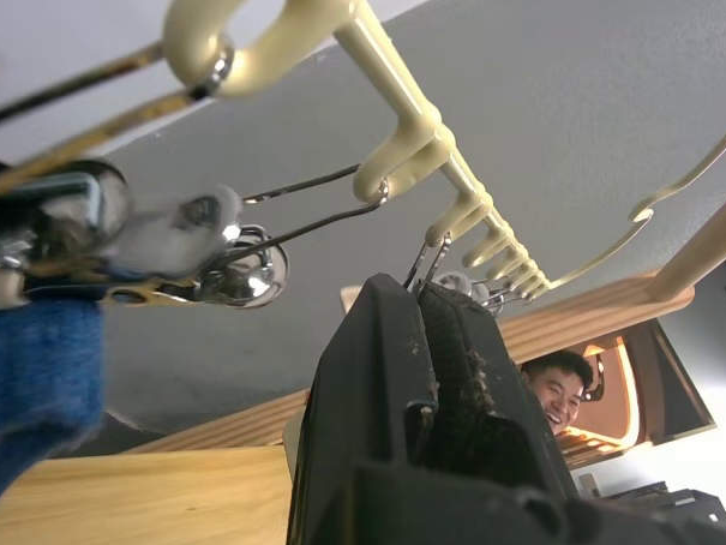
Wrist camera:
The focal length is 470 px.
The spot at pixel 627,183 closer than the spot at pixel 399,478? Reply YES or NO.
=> NO
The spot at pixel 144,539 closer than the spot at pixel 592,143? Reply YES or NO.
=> YES
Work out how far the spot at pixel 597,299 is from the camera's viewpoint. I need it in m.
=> 0.541
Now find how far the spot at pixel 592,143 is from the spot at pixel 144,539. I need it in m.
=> 0.598
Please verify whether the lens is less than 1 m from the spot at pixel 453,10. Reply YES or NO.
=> YES
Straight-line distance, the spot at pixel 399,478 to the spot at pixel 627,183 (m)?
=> 0.605
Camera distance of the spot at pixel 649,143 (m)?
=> 0.551
